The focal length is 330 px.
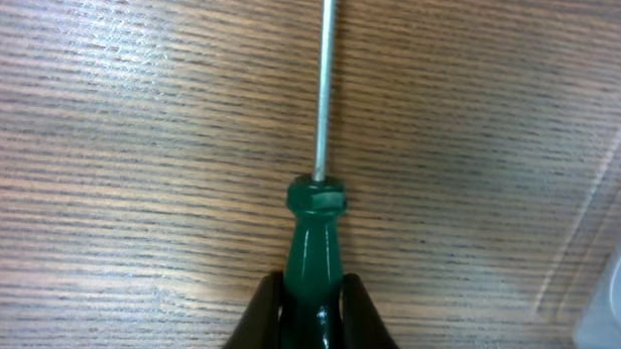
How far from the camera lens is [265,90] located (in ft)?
0.28

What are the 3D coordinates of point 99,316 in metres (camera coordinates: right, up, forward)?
(-0.063, -0.042, 0.098)

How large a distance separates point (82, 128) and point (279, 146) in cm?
5.2

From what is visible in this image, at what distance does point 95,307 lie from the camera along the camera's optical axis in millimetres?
97

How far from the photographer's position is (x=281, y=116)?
88mm

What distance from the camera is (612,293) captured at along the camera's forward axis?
0.355 ft

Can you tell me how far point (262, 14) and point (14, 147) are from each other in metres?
0.07

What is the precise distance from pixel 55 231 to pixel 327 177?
0.08m

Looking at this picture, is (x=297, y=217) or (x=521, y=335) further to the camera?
(x=521, y=335)

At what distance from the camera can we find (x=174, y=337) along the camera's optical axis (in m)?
0.10

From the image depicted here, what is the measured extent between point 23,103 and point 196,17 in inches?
1.94

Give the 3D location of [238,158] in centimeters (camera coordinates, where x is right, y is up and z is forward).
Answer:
(-2.0, 0.4, 9.0)

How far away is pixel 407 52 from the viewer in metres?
0.09

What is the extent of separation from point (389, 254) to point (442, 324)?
32 millimetres

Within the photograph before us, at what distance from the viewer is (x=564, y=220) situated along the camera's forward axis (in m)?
0.10

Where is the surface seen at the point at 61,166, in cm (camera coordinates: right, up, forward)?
(-6.6, 0.2, 8.7)

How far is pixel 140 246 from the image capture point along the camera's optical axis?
94mm

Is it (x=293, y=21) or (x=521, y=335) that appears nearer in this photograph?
(x=293, y=21)

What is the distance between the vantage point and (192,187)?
0.09m

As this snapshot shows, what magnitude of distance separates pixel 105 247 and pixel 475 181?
10.9 centimetres
